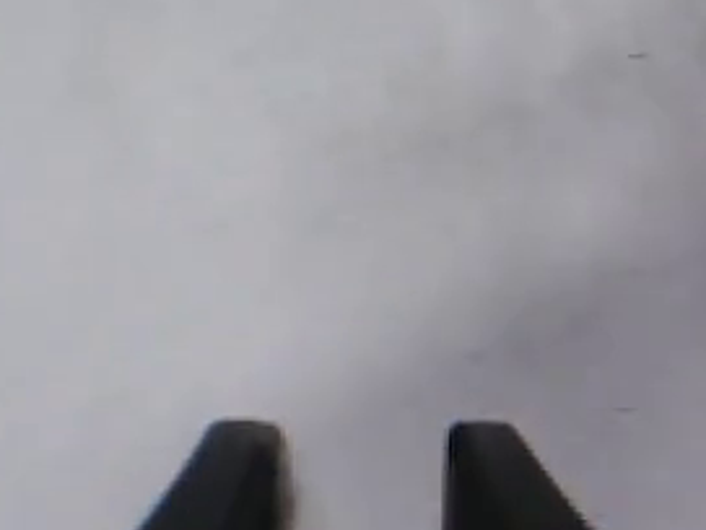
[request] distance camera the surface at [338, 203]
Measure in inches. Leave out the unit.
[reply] 9
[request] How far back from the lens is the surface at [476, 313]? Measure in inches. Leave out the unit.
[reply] 9
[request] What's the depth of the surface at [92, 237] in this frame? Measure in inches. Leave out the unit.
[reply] 10
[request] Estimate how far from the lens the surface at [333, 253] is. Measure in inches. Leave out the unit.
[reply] 9
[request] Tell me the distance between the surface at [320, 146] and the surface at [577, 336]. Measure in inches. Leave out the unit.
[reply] 2
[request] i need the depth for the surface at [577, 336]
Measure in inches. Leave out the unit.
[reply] 9
